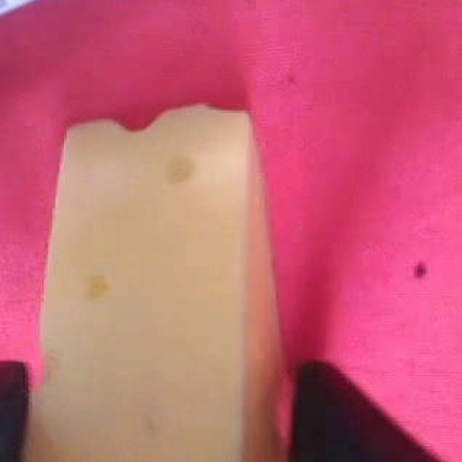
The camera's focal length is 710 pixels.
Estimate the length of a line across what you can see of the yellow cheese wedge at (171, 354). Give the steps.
Real size ~ 3.8 cm
Edge pixels: (42, 339), (279, 368)
Size in pixels = sqrt((279 - 42)**2 + (368 - 339)**2) = 239 px
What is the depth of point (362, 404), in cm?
10.0
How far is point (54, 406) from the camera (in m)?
0.106
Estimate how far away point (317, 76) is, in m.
0.112
